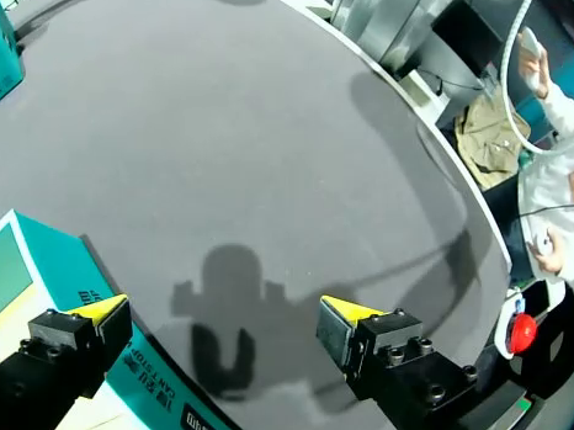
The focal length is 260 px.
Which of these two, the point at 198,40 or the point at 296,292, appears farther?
the point at 198,40

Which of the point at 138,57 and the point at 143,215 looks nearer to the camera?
the point at 143,215

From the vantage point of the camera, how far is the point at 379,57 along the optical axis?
0.75m

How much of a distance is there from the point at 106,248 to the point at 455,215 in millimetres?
580

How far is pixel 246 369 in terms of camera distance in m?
0.28

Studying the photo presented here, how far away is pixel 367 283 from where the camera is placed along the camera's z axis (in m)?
0.35

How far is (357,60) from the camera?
18.67 inches

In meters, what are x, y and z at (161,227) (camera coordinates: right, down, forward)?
(-0.150, 0.016, 0.290)

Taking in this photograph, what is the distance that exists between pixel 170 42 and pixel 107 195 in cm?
30.8

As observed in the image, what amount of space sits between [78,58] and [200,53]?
0.25 m

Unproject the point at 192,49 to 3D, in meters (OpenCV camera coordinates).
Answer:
(-0.153, -0.294, 0.372)

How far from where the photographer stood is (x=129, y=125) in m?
0.31

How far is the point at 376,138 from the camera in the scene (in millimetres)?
419

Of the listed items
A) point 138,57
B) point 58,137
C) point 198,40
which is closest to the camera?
point 58,137

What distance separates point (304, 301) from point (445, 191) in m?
0.35

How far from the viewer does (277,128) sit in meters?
0.37

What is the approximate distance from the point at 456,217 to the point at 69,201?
648mm

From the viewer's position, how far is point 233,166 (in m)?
0.34

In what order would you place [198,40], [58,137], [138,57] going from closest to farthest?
[58,137]
[138,57]
[198,40]

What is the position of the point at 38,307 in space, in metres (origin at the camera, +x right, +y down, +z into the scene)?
(-0.311, 0.128, 0.205)

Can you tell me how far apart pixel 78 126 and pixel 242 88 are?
0.879 ft

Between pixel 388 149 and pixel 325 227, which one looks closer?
pixel 325 227

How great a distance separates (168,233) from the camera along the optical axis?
0.29 meters
